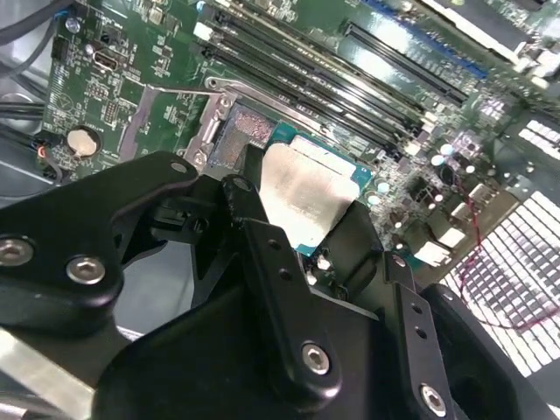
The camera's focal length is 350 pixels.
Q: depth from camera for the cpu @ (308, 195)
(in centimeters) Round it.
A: 15
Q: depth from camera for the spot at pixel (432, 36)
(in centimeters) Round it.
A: 18
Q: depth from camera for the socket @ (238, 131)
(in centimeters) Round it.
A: 24
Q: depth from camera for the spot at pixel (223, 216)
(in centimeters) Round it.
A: 10
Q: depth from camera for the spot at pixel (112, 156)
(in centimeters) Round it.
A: 25
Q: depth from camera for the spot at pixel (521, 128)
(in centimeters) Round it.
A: 23
